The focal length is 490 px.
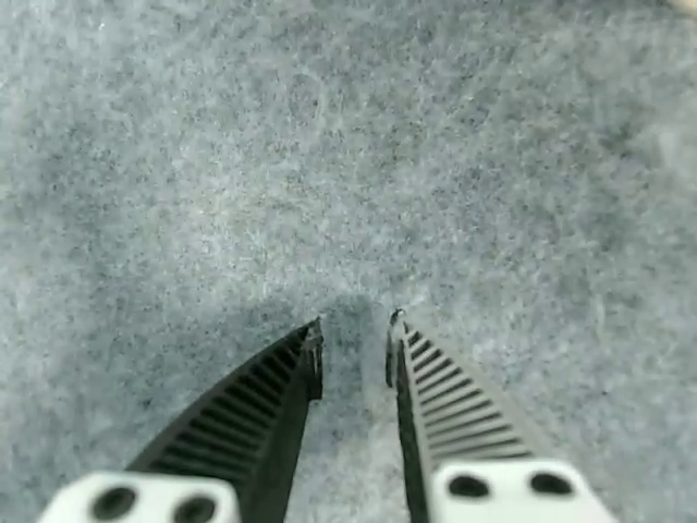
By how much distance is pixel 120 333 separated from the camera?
0.152 meters

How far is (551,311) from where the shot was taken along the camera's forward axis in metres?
0.124

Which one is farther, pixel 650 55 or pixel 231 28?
pixel 231 28

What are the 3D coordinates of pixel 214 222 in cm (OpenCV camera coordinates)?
(-3.9, -1.1, 14.4)

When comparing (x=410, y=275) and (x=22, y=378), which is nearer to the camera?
(x=410, y=275)

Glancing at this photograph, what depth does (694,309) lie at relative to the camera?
0.383ft

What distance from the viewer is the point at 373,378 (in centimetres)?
13.4

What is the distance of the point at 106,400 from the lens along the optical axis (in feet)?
0.502

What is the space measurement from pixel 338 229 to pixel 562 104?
0.065 meters

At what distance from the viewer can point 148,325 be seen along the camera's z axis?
149 millimetres

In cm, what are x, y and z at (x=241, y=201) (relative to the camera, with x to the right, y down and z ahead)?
(-3.1, -1.7, 14.2)

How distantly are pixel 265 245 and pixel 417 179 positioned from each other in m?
0.047

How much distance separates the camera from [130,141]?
0.490 feet

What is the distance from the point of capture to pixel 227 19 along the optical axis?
0.142 metres

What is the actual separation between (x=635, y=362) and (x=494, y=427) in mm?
57

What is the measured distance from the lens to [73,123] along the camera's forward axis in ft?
0.505

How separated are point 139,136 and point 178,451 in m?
0.102

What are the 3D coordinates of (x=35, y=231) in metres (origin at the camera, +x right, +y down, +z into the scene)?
(-0.100, -0.009, 0.158)

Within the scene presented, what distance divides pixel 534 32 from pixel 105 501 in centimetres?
13.3

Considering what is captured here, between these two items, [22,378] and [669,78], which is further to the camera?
[22,378]

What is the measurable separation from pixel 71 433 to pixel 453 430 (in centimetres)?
13.0
